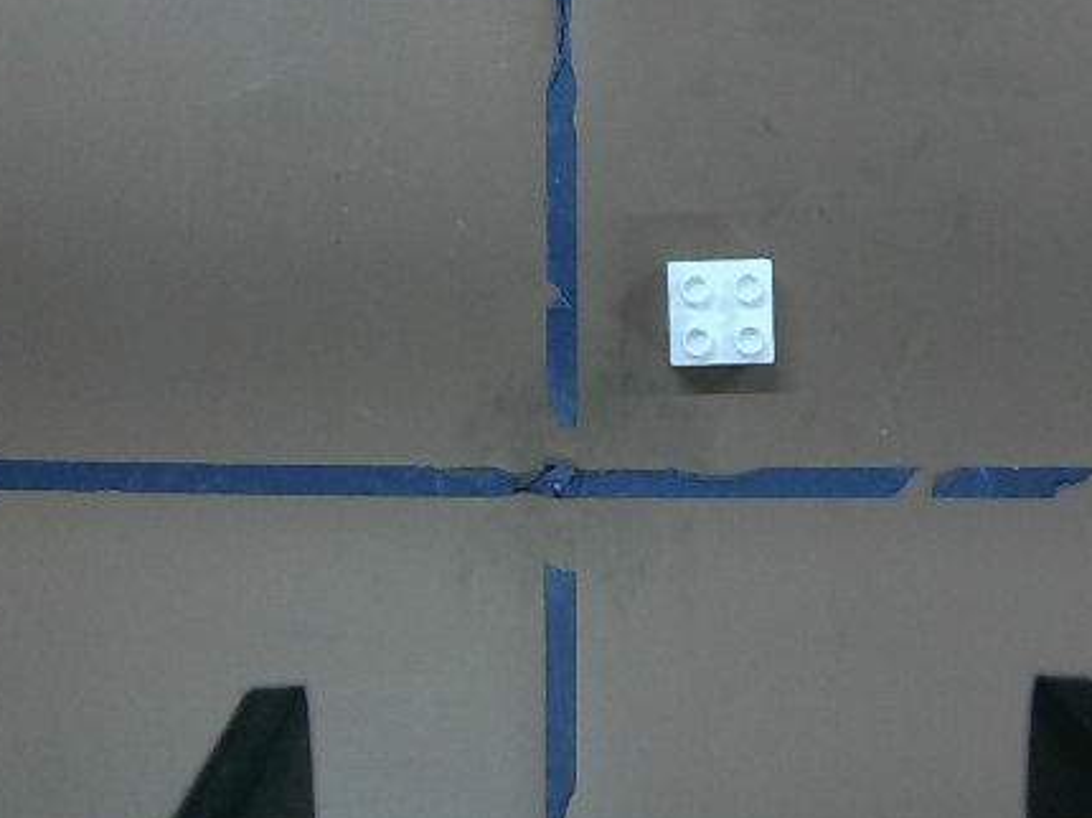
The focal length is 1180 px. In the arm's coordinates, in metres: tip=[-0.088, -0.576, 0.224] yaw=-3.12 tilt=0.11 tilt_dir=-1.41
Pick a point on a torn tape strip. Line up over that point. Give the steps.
Torn tape strip: at (973, 481)
Spot straight below the gripper: (628, 462)
Gap right in the picture: about 0.110 m
Gap up in the picture: about -0.008 m
Picture right, in the arm's axes = (cos(yaw), sin(yaw)) = (cos(-3.12), sin(-3.12)) = (-1.000, -0.022)
Picture up, in the arm's axes = (-sin(yaw), cos(yaw)) = (0.022, -1.000)
Move = gap right * picture right + gap up * picture up = 0.110 * (-1.000, -0.022) + (-0.008) * (0.022, -1.000) = (-0.110, 0.006) m
Target = tip + move = (-0.088, -0.576) + (-0.110, 0.006) = (-0.198, -0.570) m
Length of the move = sqrt((-0.110)^2 + 0.006^2) = 0.110 m
Lined up before the move (within 0.02 m)? 0.110 >= 0.02, so no
